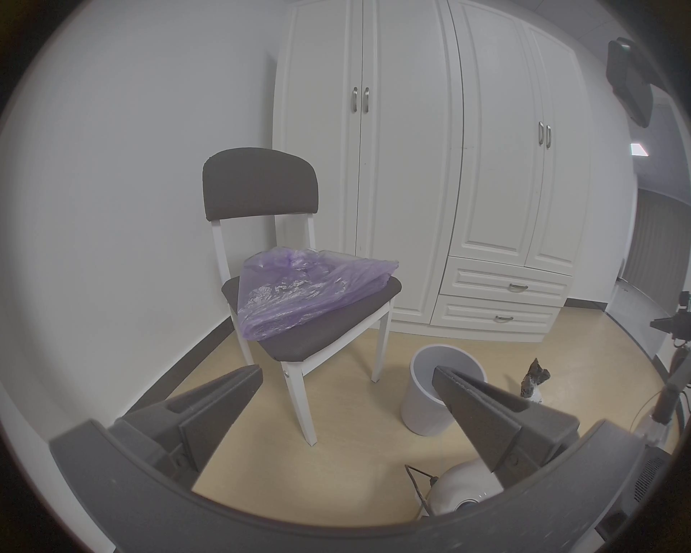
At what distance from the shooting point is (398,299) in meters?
0.862

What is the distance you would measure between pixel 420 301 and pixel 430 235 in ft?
1.028

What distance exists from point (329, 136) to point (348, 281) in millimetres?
640

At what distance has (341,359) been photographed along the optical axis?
30.79 inches

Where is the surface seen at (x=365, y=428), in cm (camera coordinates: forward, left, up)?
(49.7, -6.6, -48.9)

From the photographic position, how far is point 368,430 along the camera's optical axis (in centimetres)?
49.0

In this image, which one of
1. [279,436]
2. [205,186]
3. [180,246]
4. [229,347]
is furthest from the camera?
[229,347]

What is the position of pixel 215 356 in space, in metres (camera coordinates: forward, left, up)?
(0.720, 0.604, -0.374)

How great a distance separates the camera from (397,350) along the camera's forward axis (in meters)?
0.827

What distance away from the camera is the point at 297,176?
57.0 cm

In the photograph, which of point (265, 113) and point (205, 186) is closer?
point (205, 186)

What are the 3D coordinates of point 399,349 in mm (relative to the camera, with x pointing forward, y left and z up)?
(840, -264, -345)

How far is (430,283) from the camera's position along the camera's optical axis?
2.606ft

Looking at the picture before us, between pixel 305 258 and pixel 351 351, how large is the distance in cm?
51.3

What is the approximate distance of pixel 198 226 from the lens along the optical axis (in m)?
0.639

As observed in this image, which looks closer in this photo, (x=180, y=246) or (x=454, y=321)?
(x=180, y=246)

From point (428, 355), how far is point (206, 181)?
32.00 inches

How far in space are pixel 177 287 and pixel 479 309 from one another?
4.397 ft

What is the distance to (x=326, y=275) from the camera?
38.5 centimetres

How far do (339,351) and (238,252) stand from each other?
718mm

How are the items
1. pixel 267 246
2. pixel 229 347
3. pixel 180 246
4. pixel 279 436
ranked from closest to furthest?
pixel 279 436
pixel 180 246
pixel 229 347
pixel 267 246

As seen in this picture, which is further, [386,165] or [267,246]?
[267,246]

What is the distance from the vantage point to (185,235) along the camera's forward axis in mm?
587
